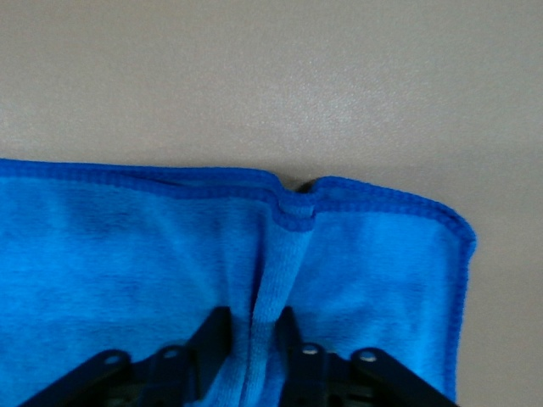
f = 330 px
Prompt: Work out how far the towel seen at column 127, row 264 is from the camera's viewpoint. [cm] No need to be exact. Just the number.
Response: 15

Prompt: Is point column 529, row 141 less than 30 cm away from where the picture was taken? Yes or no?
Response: yes

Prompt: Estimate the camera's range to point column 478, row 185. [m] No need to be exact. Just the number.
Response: 0.14

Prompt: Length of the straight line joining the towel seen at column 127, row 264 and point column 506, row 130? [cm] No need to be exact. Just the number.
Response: 18

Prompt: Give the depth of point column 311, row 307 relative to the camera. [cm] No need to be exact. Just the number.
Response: 15

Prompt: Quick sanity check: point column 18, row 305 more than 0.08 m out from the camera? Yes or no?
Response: yes

